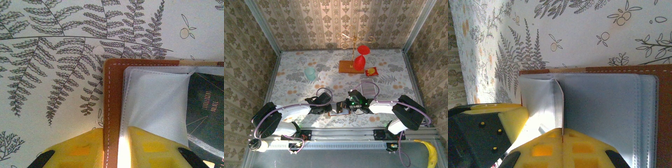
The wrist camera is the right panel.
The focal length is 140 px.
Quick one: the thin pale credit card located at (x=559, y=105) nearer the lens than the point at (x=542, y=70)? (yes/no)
Yes.

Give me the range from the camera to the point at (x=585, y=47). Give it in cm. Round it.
In this image, the depth of the point at (x=585, y=47) is roughly 10cm.

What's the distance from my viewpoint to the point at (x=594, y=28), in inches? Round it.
The point at (x=594, y=28) appears at a camera distance of 4in.

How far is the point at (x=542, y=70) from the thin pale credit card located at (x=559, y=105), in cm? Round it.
The vector from the point at (x=542, y=70) to the thin pale credit card located at (x=559, y=105) has a length of 5cm.

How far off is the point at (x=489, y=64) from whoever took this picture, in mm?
The point at (x=489, y=64) is at a depth of 267mm.

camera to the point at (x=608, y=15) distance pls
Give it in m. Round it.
The distance between the lens and the point at (x=608, y=15) is 0.09m.

